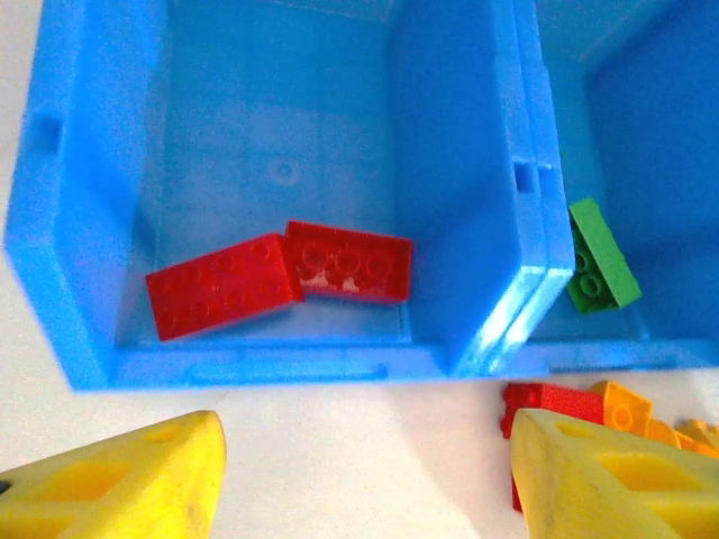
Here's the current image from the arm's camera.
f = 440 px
fingertips to the small green studded plastic brick at (602, 283) along approach axis	15 cm
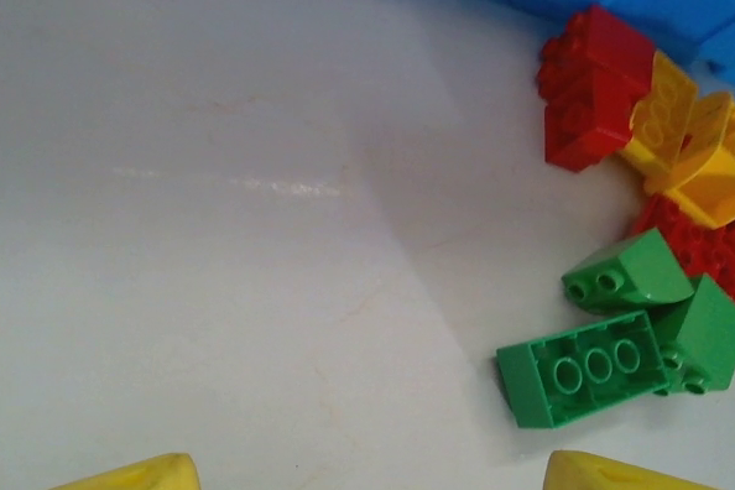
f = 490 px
fingertips to the small green studded plastic brick at (564, 376) along approach axis	8 cm
